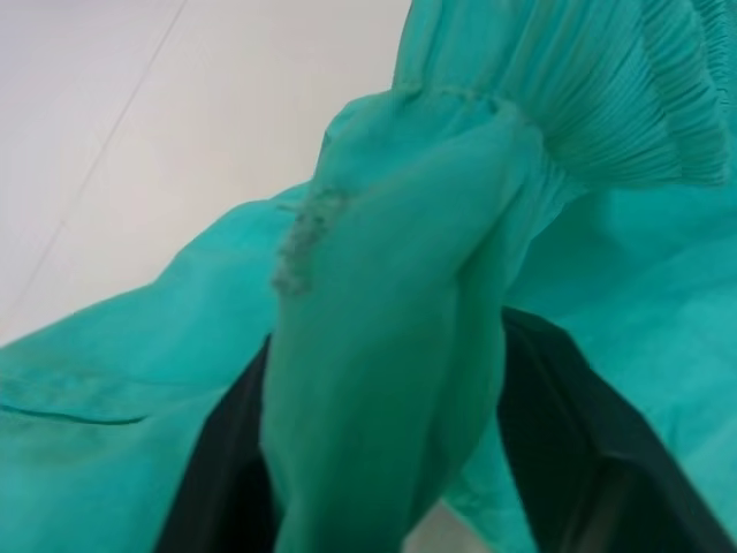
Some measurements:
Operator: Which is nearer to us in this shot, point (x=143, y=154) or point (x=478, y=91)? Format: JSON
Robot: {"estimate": "point (x=478, y=91)"}
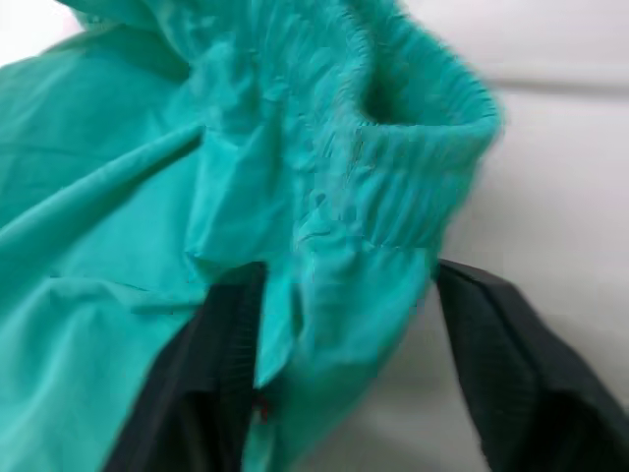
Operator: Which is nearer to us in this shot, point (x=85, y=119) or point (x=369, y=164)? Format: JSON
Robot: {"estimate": "point (x=369, y=164)"}
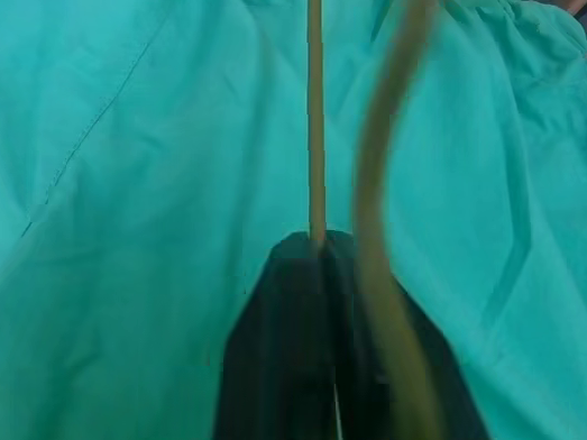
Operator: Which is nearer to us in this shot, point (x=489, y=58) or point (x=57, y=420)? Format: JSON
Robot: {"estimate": "point (x=57, y=420)"}
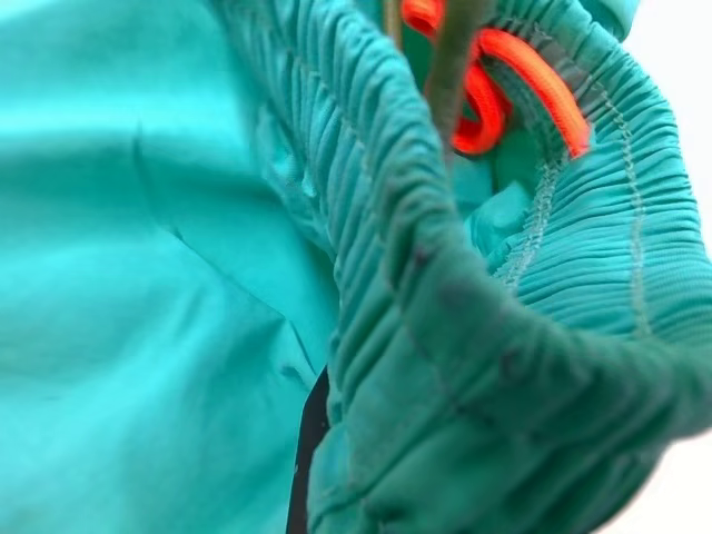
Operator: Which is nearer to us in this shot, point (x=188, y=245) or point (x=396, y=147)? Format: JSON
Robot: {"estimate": "point (x=396, y=147)"}
